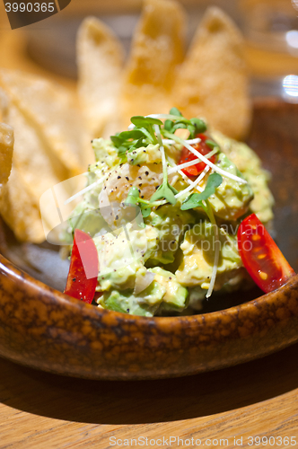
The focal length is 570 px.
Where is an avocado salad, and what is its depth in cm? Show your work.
Position in the image: (170, 214)
Edge pixels: (130, 312), (204, 122)
Size in the image = √((204 − 130)² + (312 − 122)²) = 204 px
Real size ≈ 7.5 cm
Distance from the camera = focal length × real size ÷ size in the image = 570 × 7.5 ÷ 204 = 21.0 cm
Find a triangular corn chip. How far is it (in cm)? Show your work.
Position in the image: (215, 76)
Edge pixels: (211, 7), (220, 130)
Size in the image = √((220 − 211)² + (130 − 7)²) = 123 px
Real size ≈ 6.8 cm
Distance from the camera = focal length × real size ÷ size in the image = 570 × 6.8 ÷ 123 = 31.5 cm
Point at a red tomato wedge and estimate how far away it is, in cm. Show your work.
Position in the image: (262, 255)
Edge pixels: (244, 219), (278, 286)
Size in the image = √((278 − 244)² + (286 − 219)²) = 75 px
Real size ≈ 2.8 cm
Distance from the camera = focal length × real size ÷ size in the image = 570 × 2.8 ÷ 75 = 21.3 cm
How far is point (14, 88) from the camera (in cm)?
28.8
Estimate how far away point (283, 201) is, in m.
0.28
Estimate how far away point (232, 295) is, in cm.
22.1
